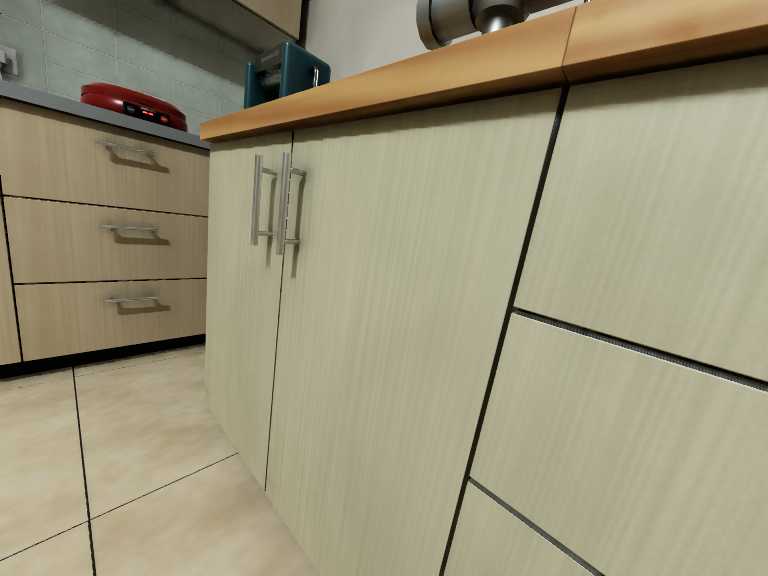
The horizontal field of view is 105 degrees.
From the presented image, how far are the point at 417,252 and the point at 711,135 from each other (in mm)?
209

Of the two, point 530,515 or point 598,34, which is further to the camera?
point 530,515

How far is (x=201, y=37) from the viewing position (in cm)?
141.2

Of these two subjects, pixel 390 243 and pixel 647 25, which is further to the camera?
pixel 390 243

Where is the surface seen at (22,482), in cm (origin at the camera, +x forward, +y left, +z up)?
(60.5, 74.2, -39.9)

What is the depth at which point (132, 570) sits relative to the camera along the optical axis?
0.495 metres

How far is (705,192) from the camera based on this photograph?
0.548 feet

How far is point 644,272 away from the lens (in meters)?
0.186

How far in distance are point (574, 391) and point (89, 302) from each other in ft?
4.254

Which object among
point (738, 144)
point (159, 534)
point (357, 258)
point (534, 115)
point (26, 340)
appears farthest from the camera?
point (26, 340)

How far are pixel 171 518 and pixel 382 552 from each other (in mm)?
487

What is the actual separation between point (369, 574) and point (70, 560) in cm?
52.6

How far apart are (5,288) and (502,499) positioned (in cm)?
127.9

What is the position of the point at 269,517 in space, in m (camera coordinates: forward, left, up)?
(0.612, 0.238, -0.477)

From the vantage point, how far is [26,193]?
0.791 m

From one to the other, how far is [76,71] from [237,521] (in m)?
1.715

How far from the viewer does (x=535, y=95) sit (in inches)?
8.74

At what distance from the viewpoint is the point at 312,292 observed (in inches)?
17.13

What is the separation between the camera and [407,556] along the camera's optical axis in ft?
1.109

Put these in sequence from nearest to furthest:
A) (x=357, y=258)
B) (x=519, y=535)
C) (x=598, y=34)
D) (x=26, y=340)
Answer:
(x=598, y=34)
(x=519, y=535)
(x=357, y=258)
(x=26, y=340)

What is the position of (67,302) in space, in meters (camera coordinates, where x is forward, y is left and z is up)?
(0.902, 0.969, -0.044)

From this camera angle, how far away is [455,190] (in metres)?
0.271
